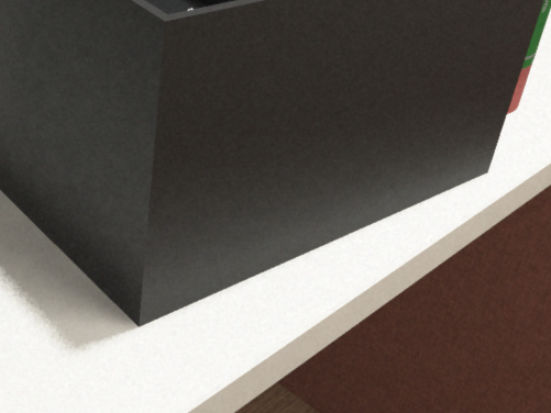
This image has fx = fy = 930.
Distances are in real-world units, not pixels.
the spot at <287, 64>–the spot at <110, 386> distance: 17.7 centimetres
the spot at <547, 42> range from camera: 88.3 centimetres
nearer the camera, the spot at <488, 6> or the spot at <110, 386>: the spot at <110, 386>
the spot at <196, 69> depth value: 41.2 centimetres
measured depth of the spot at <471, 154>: 63.3 centimetres
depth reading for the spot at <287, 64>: 45.3 centimetres
